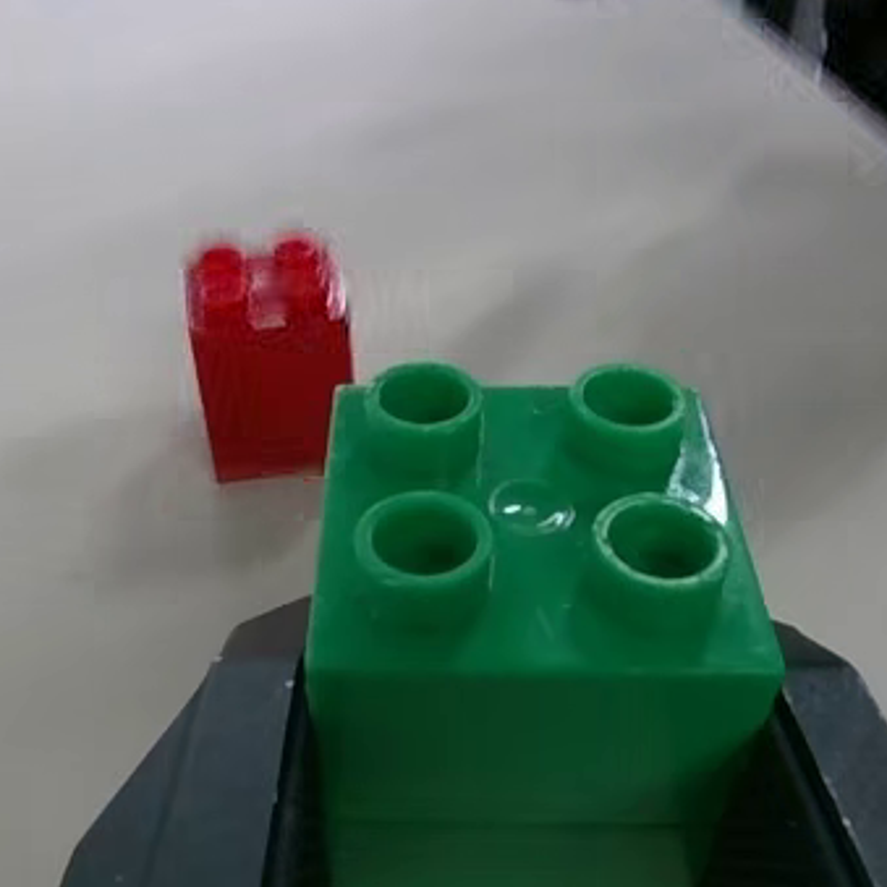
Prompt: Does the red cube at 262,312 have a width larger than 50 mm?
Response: no

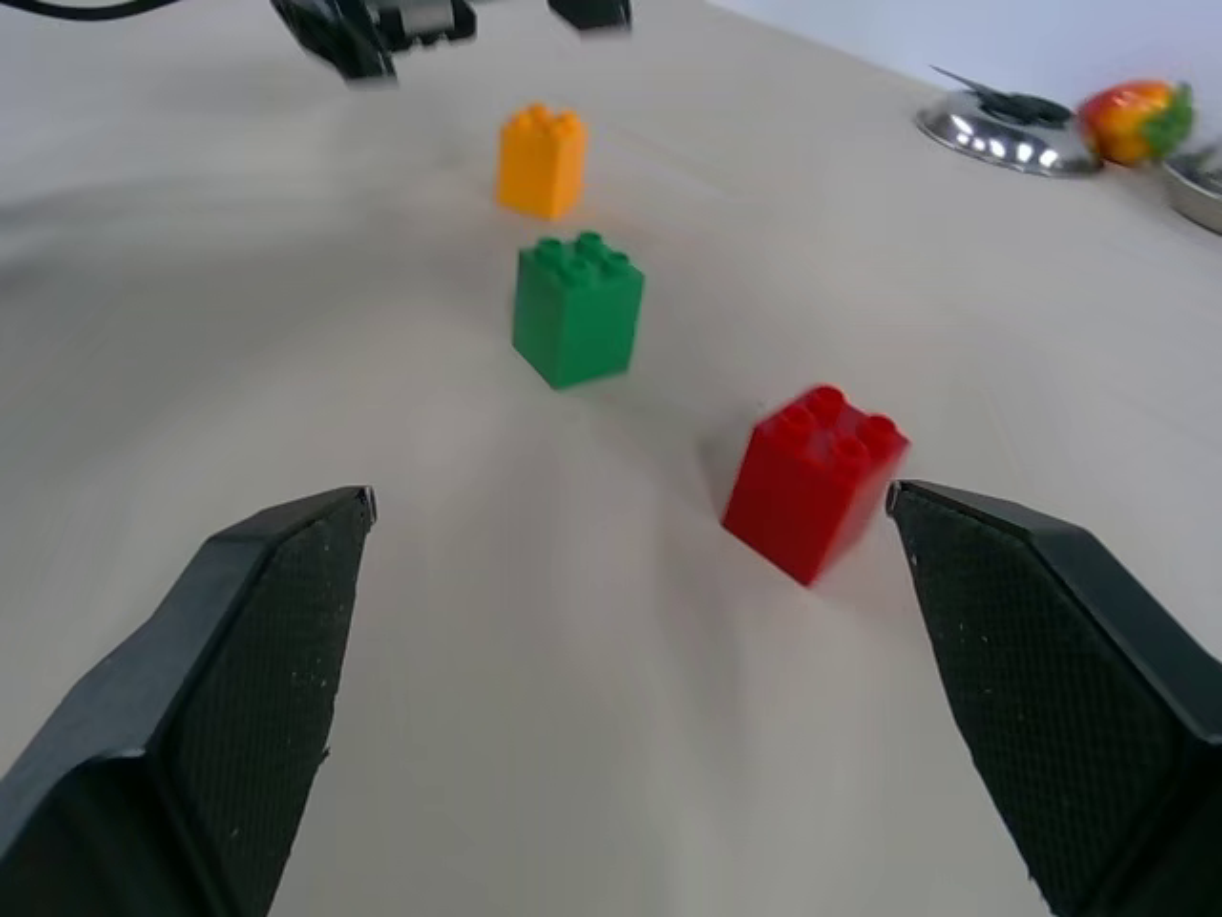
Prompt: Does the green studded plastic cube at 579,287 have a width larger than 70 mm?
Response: no

